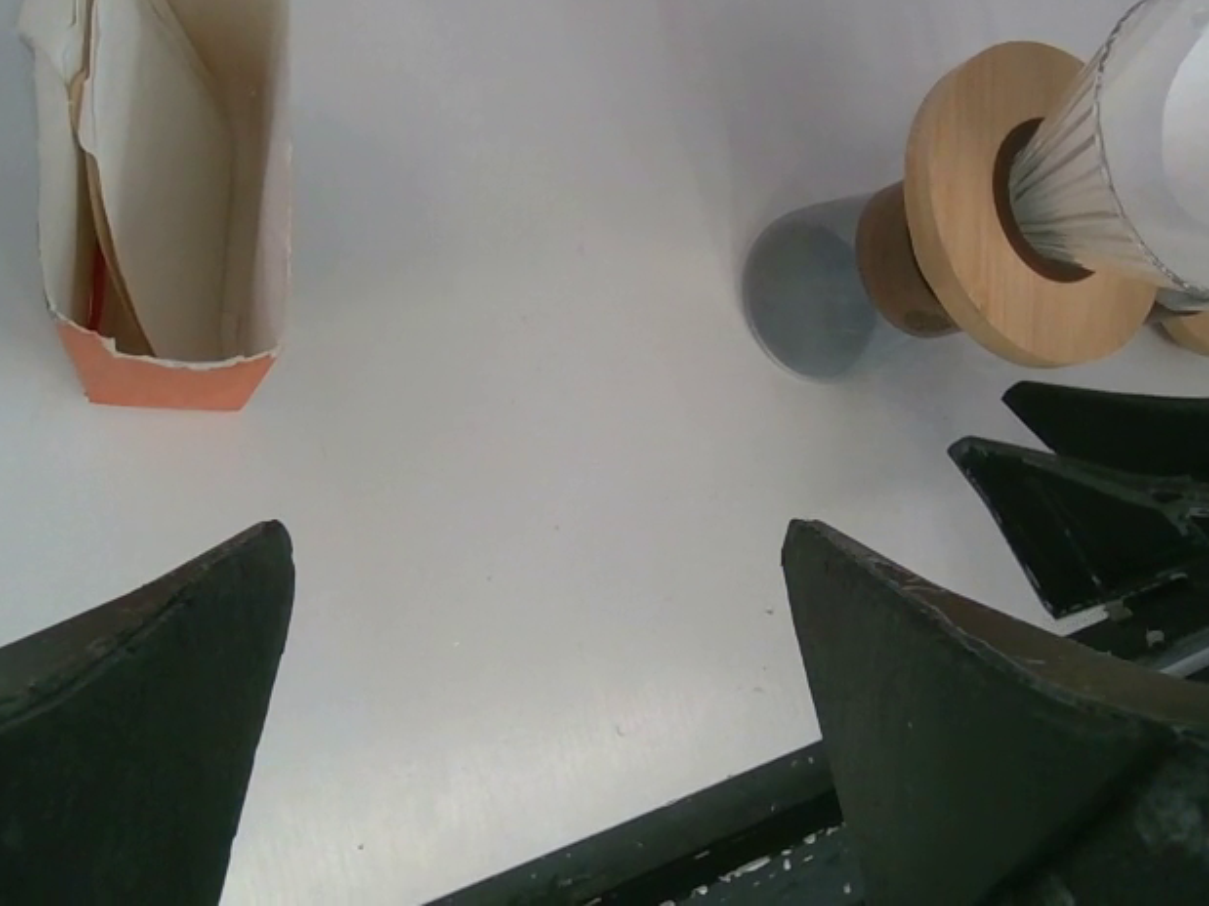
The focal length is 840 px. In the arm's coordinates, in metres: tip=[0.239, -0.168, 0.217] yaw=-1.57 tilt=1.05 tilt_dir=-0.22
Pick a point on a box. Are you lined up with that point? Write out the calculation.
Box: at (161, 41)
Where the gripper would land if it went straight down: (360, 544)
Gap right in the image ~ -0.078 m
Gap up in the image ~ 0.158 m
Image right, in the arm's axes = (cos(yaw), sin(yaw)) = (cos(-1.57), sin(-1.57)) = (0.001, -1.000)
Image up, in the arm's axes = (-sin(yaw), cos(yaw)) = (1.000, 0.001)
Move = gap right * image right + gap up * image up = -0.078 * (0.001, -1.000) + 0.158 * (1.000, 0.001) = (0.158, 0.078) m
Target = tip + move = (0.239, -0.168) + (0.158, 0.078) = (0.397, -0.090) m
Length of the move = sqrt(0.158**2 + 0.078**2) = 0.176 m
Lined up (within 0.02 m)? 0.176 >= 0.02, so no
